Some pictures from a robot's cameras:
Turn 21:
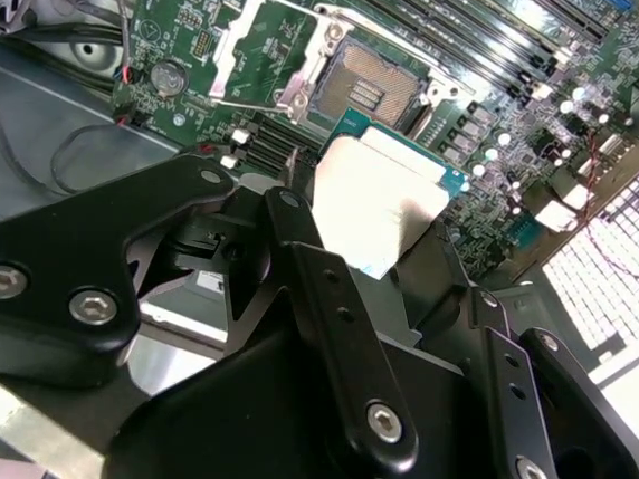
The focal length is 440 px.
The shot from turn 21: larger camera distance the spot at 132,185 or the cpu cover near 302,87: The cpu cover near 302,87.
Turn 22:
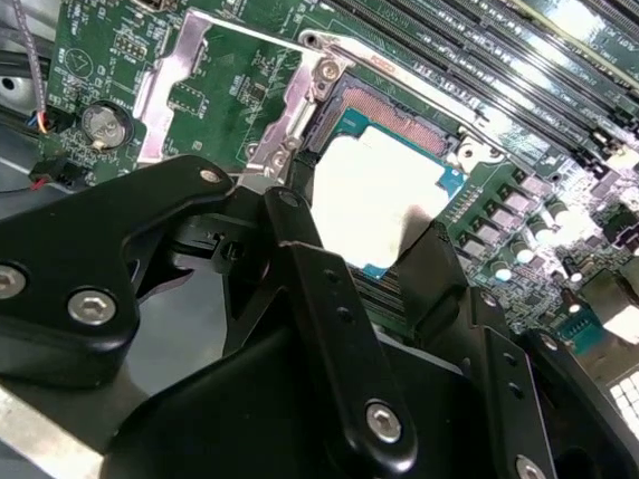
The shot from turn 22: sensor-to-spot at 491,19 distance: 16.5 cm.
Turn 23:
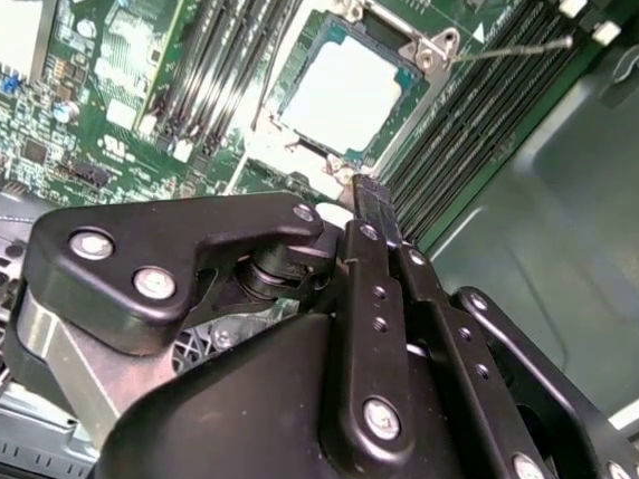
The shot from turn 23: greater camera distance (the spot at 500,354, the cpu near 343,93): The cpu near 343,93.
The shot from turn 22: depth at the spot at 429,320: 13.2 cm.
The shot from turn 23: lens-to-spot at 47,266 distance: 6.7 cm.
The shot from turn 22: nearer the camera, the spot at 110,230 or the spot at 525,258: The spot at 110,230.
